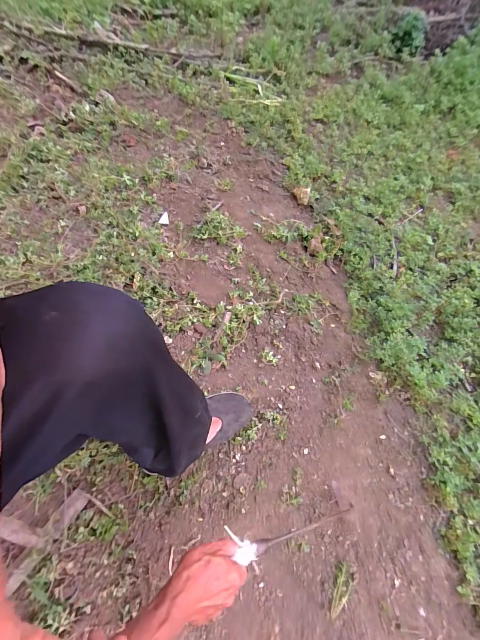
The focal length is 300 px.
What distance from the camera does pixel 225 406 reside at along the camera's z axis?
2.148 ft

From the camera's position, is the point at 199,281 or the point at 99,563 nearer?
the point at 99,563

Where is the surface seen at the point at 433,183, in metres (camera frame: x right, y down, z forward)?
(0.688, -0.486, 1.057)

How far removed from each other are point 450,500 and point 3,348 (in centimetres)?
80.1

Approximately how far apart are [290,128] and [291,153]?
141mm

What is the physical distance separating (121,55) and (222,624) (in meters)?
1.86

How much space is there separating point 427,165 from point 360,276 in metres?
0.57

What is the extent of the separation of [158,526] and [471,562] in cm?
61.5

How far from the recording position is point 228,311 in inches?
30.62

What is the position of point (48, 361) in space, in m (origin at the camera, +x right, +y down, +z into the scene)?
(-0.145, 0.032, 0.226)

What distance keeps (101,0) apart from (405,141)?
5.101 ft

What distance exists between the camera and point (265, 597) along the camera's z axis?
550 millimetres

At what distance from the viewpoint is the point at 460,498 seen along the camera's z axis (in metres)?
0.62

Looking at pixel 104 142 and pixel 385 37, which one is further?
pixel 385 37

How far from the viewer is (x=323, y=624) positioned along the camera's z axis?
1.764ft

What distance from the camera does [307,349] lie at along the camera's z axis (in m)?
0.78

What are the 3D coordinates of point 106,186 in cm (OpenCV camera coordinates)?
(-41.3, -41.1, 91.8)

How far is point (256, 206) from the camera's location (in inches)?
38.49

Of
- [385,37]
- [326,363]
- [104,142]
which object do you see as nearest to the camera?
[326,363]

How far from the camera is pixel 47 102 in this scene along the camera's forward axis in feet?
3.75

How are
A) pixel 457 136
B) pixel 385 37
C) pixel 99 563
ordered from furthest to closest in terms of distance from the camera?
pixel 385 37 → pixel 457 136 → pixel 99 563

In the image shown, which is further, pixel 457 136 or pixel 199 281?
pixel 457 136

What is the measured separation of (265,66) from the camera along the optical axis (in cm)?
128.1
